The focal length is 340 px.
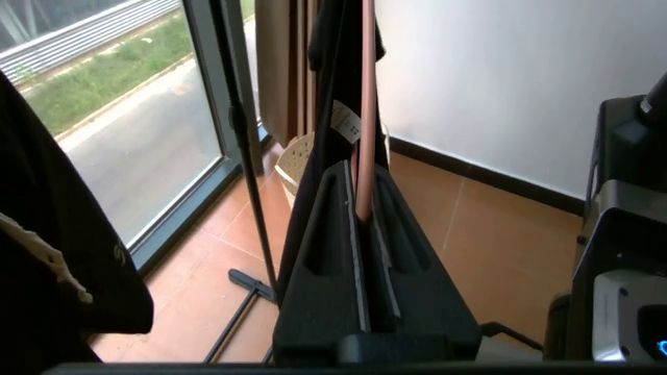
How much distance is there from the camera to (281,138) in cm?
151.2

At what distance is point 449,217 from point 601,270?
1.091m

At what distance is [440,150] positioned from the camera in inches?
60.51

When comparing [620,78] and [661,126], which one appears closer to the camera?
[661,126]

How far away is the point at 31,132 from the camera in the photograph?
37.0 centimetres

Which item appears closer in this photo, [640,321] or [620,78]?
[640,321]

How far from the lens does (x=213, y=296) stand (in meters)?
1.177

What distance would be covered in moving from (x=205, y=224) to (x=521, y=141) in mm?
1306

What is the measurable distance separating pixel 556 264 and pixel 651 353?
46.07 inches

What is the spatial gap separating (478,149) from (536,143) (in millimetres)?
215

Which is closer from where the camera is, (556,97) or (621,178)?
(621,178)

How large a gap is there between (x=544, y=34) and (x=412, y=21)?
42.1cm

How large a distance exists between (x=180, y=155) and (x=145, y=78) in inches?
14.19

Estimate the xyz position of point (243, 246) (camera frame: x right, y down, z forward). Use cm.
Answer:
(-33.7, 23.1, 131.2)

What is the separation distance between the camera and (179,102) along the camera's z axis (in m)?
1.256

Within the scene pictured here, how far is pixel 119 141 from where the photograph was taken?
110.2 centimetres

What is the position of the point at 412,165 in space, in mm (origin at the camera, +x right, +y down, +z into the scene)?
(391, -104, 1623)

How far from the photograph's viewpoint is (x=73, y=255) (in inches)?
15.50

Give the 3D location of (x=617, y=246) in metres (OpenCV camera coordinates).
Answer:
(0.317, 0.066, 0.369)

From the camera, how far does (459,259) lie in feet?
4.238

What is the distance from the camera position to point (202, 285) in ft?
3.943

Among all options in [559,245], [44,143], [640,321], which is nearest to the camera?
[640,321]

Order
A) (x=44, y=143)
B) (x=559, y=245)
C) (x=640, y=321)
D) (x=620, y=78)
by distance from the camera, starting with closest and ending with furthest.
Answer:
(x=640, y=321) → (x=44, y=143) → (x=620, y=78) → (x=559, y=245)
